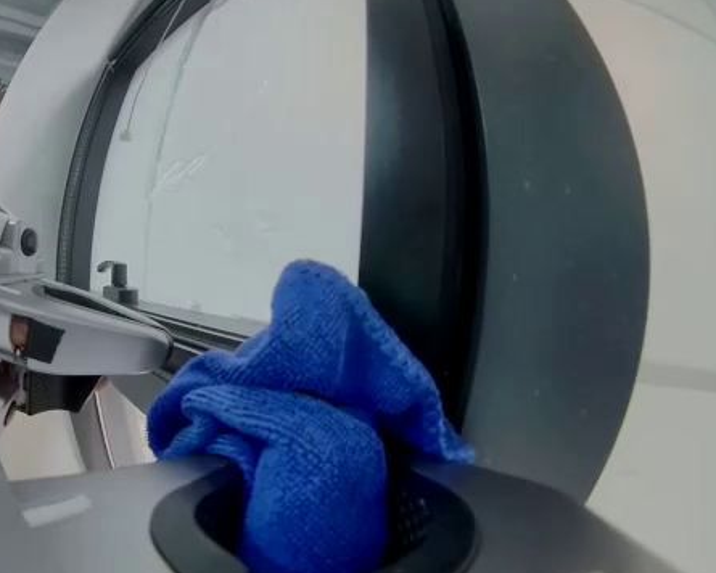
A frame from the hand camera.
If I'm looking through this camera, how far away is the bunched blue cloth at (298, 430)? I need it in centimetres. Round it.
5 centimetres

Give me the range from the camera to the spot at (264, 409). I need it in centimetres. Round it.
6 centimetres

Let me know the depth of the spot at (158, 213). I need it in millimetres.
301 millimetres

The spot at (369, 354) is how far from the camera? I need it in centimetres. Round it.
7 centimetres

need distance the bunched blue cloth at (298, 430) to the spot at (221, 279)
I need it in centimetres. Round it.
24 centimetres

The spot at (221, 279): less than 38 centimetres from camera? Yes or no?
Yes

